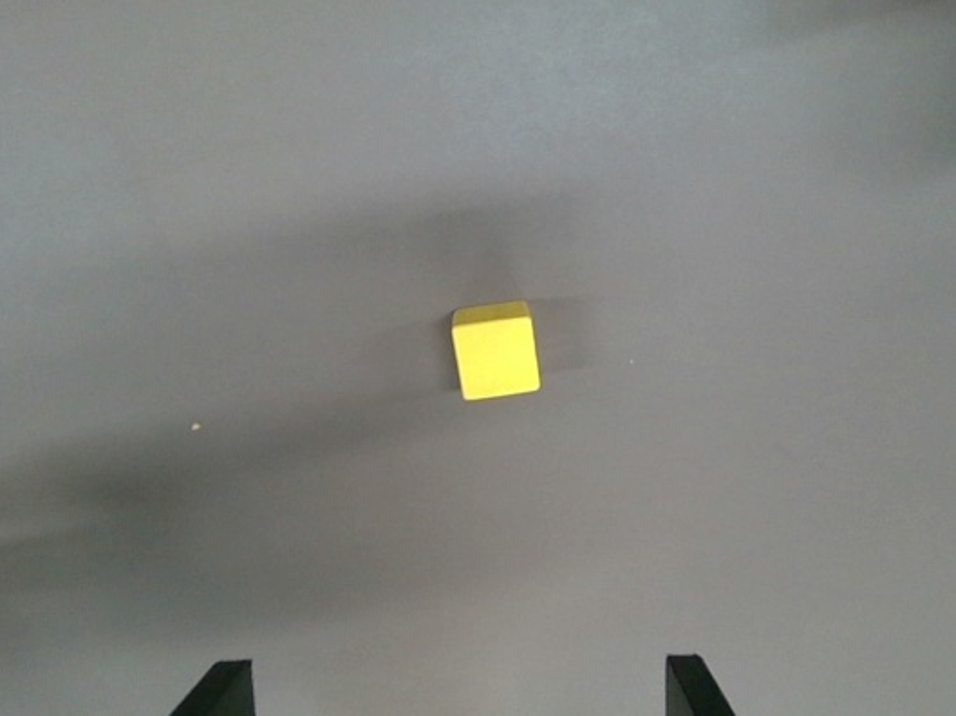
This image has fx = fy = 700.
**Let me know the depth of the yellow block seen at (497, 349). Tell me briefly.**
Approximately 17.3 inches.

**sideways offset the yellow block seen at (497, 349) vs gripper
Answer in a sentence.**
My estimate is 0.3 inches right.

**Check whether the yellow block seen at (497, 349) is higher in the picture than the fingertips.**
Yes.

